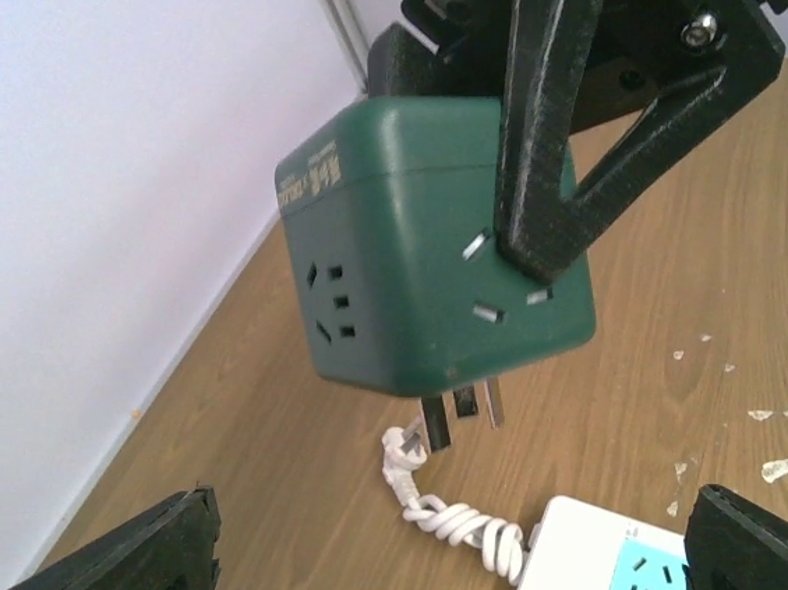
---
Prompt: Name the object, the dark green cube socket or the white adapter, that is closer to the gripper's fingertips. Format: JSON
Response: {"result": "dark green cube socket"}

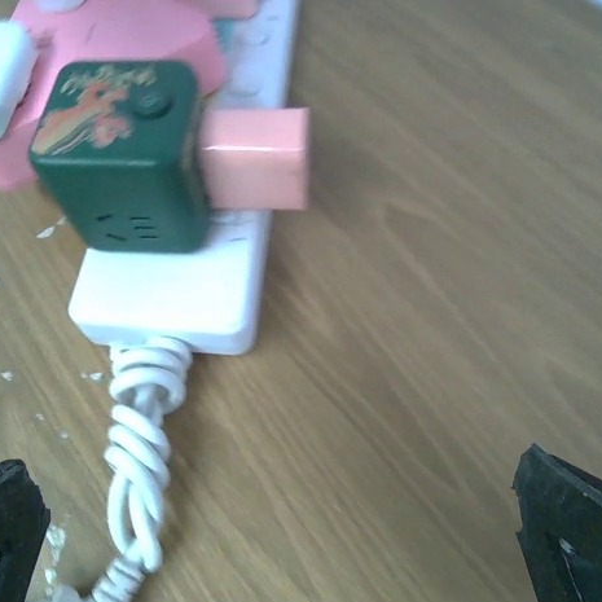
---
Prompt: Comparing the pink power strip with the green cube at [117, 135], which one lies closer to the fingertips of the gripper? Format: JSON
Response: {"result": "green cube"}

